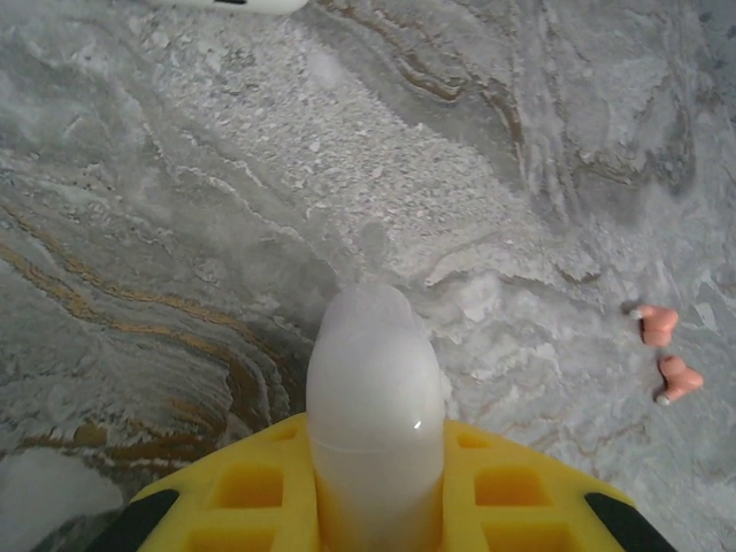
depth to point (603, 61) (inches): 10.8
camera range to the closed white charging case at (374, 391) (inches): 2.5
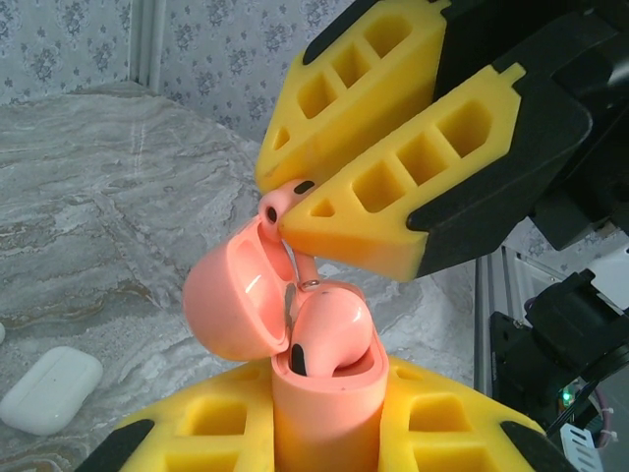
depth to the orange-pink charging case at (324, 418) (inches): 2.4
camera range to point (84, 316) (inches): 13.0
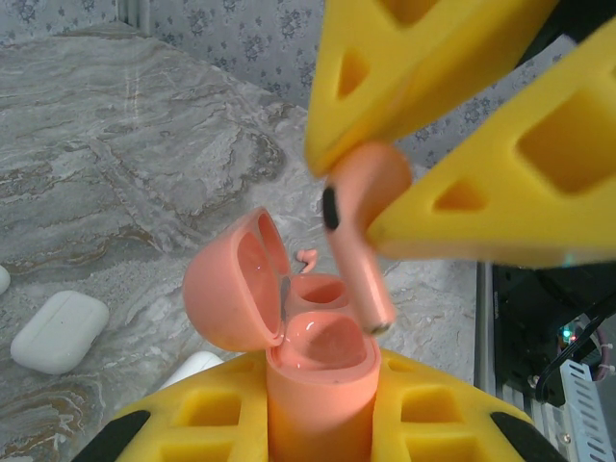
depth to point (575, 416) (inches): 14.6
camera range to the bench at (115, 144) (inches): 17.3
